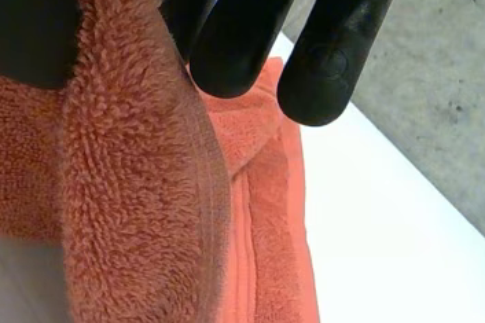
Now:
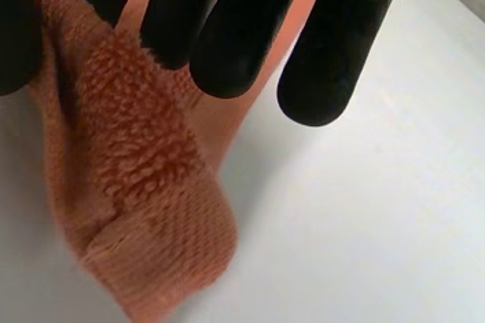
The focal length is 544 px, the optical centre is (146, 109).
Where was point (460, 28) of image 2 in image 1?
out of view
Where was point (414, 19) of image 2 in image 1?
[478, 303]
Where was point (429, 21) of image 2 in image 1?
out of view
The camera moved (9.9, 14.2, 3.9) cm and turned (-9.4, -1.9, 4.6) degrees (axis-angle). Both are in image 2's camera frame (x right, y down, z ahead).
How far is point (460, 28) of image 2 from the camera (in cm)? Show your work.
Match in image 1: out of view, so can't triangulate
Estimated depth ≈ 48.7 cm
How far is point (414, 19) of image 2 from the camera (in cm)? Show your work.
Match in image 1: (478, 303)
Lens distortion: too large to triangulate
Estimated depth ≈ 44.5 cm
